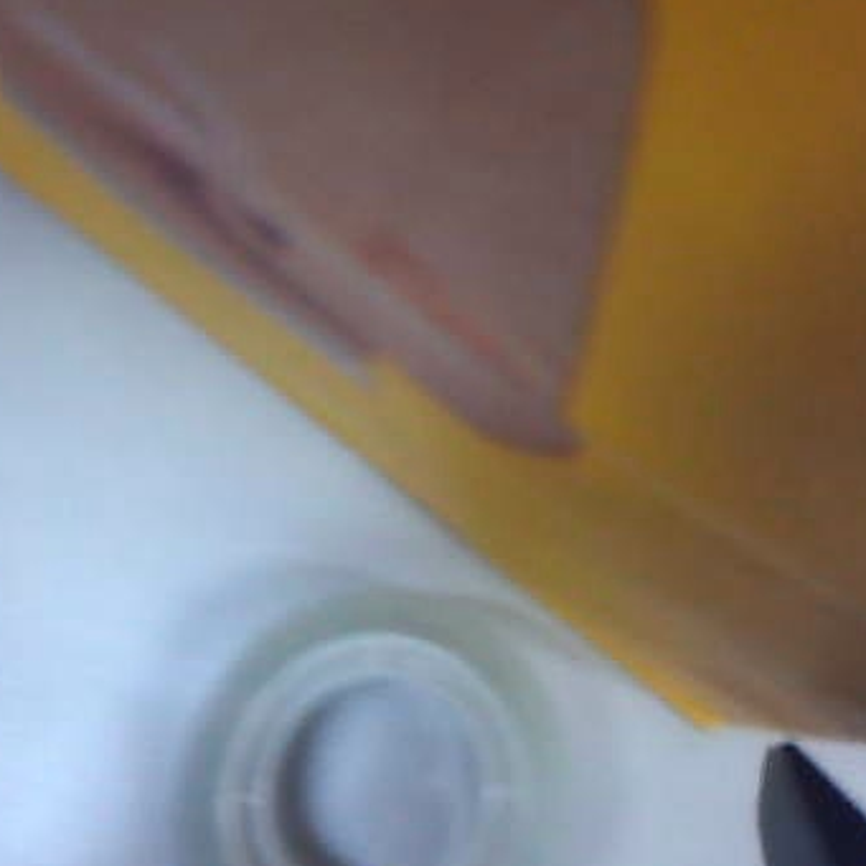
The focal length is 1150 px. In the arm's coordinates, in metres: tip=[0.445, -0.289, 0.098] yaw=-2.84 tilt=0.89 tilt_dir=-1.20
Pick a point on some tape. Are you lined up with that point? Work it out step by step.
Tape: pixel (356, 778)
Where the gripper would land if lowered straight down: (396, 761)
Gap right in the picture ~ -0.006 m
Gap up in the picture ~ -0.002 m
Picture right, in the arm's axes = (cos(yaw), sin(yaw)) = (cos(-2.84), sin(-2.84)) = (-0.955, -0.297)
Picture up, in the arm's axes = (-sin(yaw), cos(yaw)) = (0.297, -0.955)
Move = gap right * picture right + gap up * picture up = -0.006 * (-0.955, -0.297) + (-0.002) * (0.297, -0.955) = (0.005, 0.004) m
Goal = tip + move = (0.445, -0.289) + (0.005, 0.004) = (0.450, -0.285) m
Length of the move = sqrt(0.005**2 + 0.004**2) = 0.006 m
Lined up (within 0.02 m)? 0.006 < 0.02, so yes
